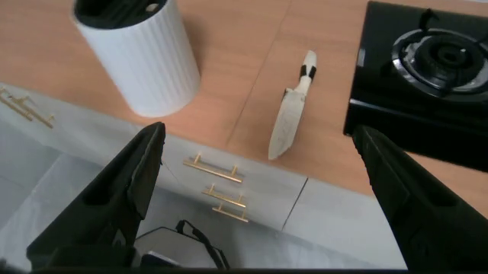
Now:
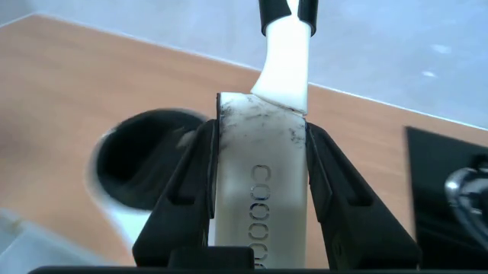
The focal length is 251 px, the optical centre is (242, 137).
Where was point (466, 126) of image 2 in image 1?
out of view
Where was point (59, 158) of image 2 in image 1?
[50, 49]
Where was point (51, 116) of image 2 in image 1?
[35, 18]
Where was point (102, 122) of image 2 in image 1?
hidden
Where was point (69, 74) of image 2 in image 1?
out of view
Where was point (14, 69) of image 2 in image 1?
out of view
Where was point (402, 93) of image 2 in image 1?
out of view
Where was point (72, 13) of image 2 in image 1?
out of view
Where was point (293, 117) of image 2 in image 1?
out of view
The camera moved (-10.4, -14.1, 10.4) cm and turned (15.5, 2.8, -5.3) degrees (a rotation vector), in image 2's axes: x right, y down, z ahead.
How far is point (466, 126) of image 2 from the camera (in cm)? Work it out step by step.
In image 1: out of view, so can't triangulate
Depth by eye ≈ 62.9 cm
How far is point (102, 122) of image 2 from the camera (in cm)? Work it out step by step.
In image 1: hidden, so can't triangulate
Depth by eye ≈ 62.8 cm
